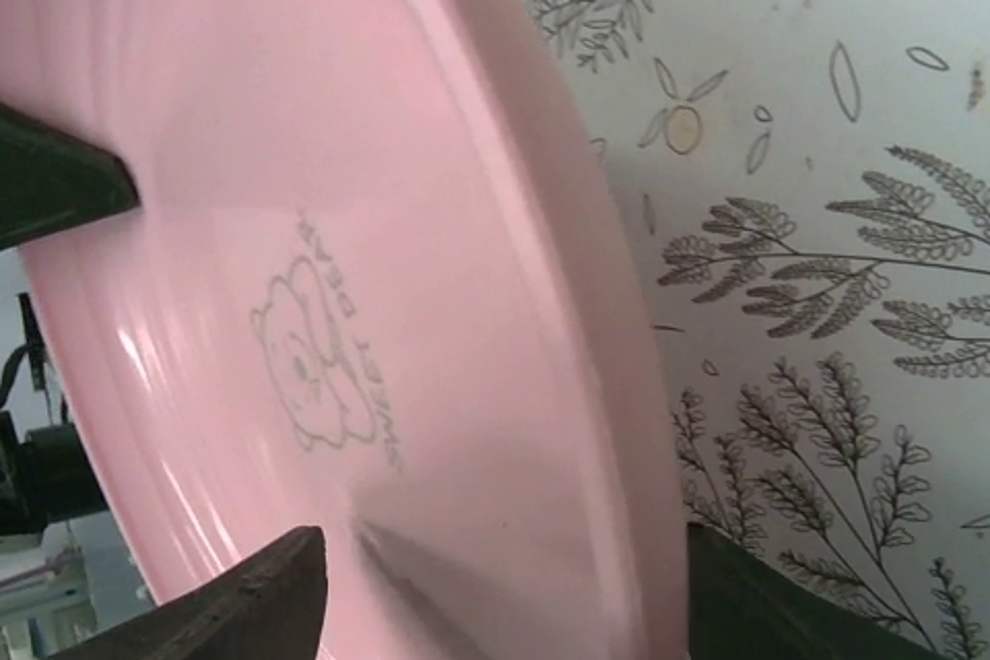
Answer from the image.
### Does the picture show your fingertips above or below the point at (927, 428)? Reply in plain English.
In the picture, the fingertips are below the point at (927, 428).

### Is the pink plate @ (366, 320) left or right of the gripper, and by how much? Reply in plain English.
Looks like 22 millimetres to the left.

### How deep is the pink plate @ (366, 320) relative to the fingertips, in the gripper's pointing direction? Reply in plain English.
Something like 17 millimetres.

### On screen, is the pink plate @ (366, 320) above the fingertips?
Yes.

